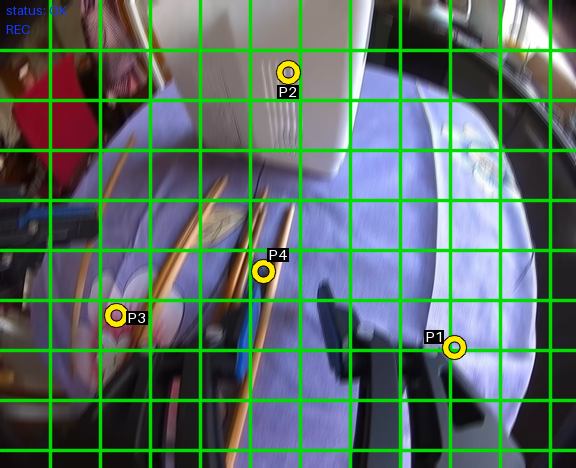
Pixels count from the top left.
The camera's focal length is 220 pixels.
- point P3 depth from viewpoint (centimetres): 13.5
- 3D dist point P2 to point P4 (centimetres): 12.6
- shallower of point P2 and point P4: point P2
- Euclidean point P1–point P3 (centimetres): 26.6
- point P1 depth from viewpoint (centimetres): 11.2
